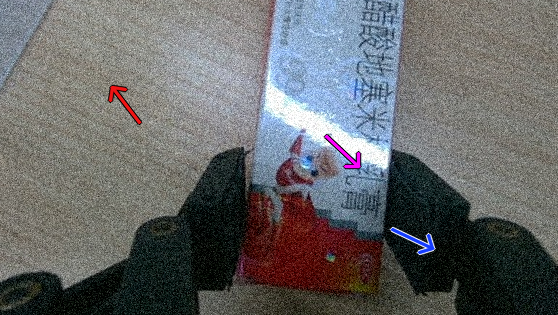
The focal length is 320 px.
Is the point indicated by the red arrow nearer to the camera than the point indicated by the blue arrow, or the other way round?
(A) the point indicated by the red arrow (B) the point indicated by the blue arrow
(B) the point indicated by the blue arrow
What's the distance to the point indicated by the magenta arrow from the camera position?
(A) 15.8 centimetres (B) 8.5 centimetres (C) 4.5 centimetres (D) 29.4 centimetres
(B) 8.5 centimetres
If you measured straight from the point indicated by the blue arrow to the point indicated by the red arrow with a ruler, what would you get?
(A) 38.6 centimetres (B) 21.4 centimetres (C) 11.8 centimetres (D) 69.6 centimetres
(C) 11.8 centimetres
